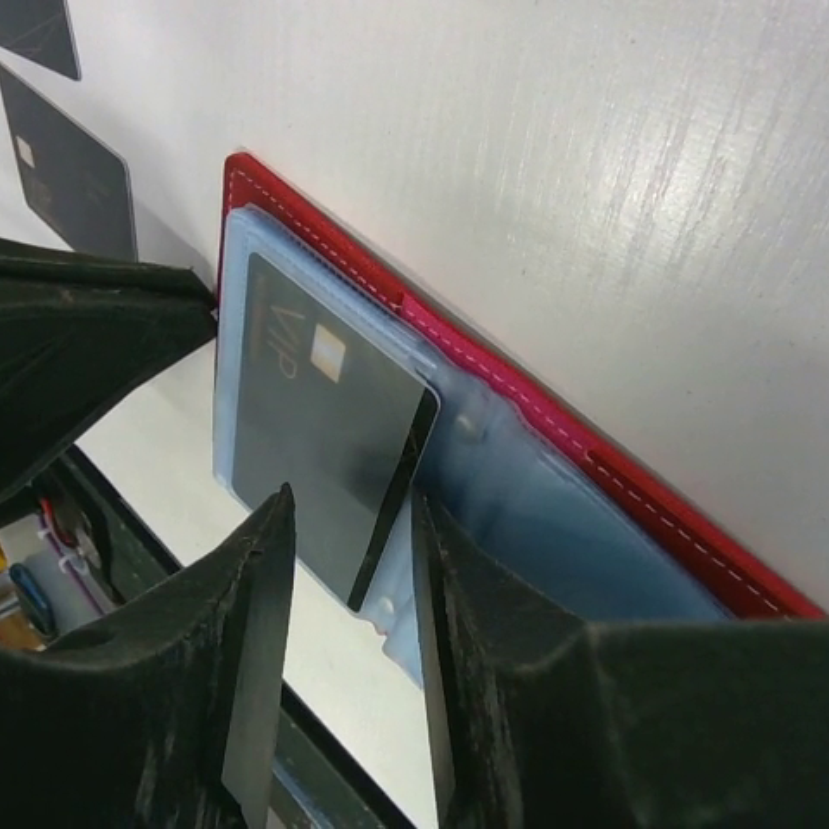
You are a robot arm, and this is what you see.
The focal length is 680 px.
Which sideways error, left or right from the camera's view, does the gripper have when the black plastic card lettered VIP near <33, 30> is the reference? right
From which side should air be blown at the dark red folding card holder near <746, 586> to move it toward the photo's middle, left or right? right
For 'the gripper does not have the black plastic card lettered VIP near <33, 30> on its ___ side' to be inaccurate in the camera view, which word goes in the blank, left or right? left
